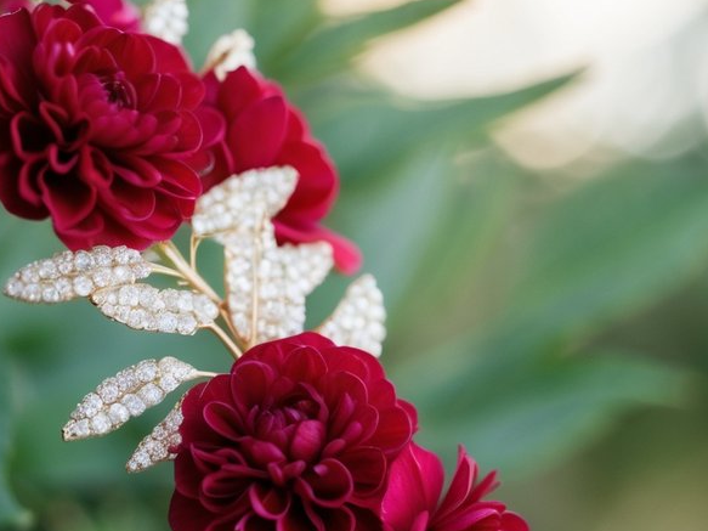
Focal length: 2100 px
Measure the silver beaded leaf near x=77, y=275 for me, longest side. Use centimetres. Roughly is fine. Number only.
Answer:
2
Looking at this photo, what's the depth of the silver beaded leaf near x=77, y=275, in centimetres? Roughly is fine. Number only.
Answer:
32
